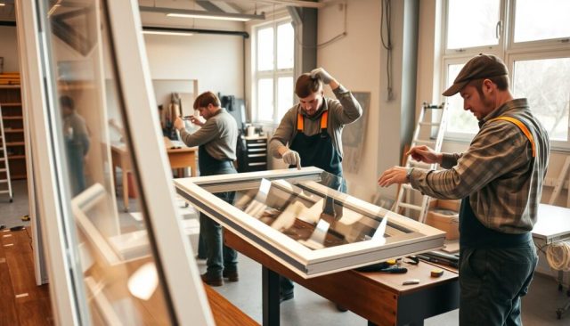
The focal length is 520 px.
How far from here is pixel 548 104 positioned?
201 inches

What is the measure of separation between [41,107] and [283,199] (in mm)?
1634

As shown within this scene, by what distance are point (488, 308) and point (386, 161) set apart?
472cm

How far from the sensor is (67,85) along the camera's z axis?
986mm

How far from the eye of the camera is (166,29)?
32.9 ft

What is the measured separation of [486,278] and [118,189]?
5.59 ft

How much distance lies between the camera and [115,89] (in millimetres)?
488

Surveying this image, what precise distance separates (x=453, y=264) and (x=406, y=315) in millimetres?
453

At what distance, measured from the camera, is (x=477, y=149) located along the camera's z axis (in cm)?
197

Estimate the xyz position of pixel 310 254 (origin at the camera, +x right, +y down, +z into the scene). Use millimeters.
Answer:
(84, 303, 1730)

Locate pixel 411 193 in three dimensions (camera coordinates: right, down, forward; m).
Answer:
(1.54, 0.37, 6.32)

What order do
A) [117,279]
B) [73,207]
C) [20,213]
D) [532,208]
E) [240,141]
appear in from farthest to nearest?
[240,141] > [20,213] > [532,208] > [73,207] > [117,279]

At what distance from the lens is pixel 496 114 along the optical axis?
2.07 meters

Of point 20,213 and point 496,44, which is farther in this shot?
point 20,213

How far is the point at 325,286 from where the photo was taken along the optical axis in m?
2.40

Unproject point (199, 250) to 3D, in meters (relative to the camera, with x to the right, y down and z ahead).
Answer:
(-0.85, 0.87, 5.16)

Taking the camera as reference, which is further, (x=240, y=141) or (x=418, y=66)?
(x=240, y=141)

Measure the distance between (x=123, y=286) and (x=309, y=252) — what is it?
1.15 meters

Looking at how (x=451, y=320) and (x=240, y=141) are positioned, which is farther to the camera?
(x=240, y=141)

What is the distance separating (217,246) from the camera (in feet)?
14.5

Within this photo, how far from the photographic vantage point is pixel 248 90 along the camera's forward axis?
36.8ft

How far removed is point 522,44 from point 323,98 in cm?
285

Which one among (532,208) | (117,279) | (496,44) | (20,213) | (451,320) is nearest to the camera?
(117,279)
